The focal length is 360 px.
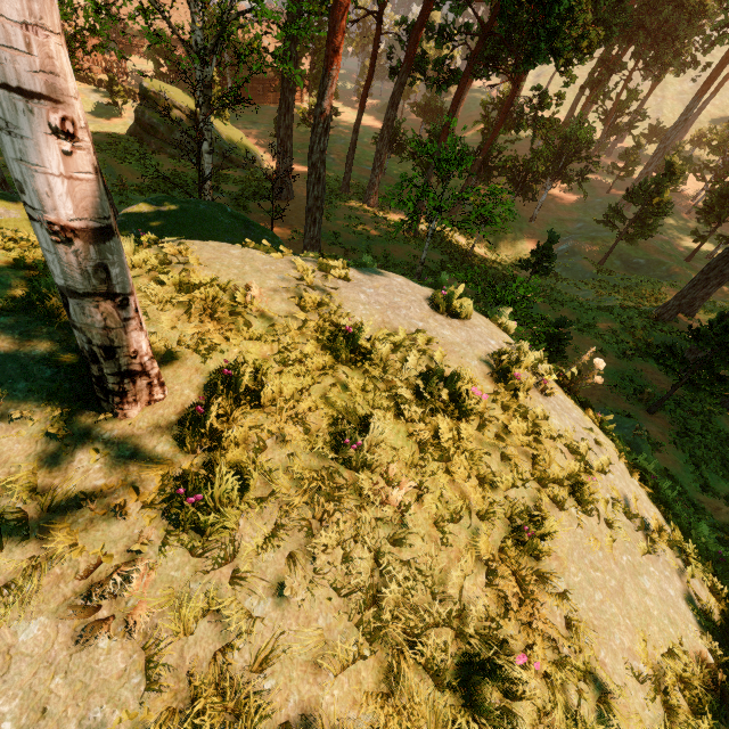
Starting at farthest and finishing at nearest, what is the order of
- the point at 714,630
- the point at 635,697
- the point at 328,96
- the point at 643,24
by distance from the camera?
the point at 643,24, the point at 328,96, the point at 714,630, the point at 635,697

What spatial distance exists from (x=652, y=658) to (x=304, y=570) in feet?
10.8

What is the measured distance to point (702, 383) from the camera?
45.8 ft

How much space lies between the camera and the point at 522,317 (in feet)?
68.9

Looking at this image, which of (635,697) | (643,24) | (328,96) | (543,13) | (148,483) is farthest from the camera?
(643,24)

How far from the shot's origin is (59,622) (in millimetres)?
2150

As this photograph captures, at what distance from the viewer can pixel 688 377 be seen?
1512 centimetres

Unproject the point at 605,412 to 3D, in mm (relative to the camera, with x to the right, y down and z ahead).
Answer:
(10394, 2089, 15727)

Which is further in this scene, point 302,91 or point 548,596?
point 302,91

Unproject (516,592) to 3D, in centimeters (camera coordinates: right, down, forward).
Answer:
(128, 192, 306)

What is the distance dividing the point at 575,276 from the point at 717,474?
19.8m

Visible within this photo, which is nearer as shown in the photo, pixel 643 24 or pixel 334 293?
pixel 334 293

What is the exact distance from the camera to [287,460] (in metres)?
3.16

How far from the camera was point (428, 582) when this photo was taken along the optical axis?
279 centimetres

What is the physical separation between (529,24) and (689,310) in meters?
19.5

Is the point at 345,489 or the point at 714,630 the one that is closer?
the point at 345,489

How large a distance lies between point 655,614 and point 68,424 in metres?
5.65

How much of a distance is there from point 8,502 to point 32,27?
2748 millimetres

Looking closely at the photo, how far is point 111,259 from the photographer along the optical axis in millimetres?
2281

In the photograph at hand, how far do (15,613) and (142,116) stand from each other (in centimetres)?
3697

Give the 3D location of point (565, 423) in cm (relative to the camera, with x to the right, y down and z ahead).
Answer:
(273, 80, 494)

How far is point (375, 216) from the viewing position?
27344 millimetres

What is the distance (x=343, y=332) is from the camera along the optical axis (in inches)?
170
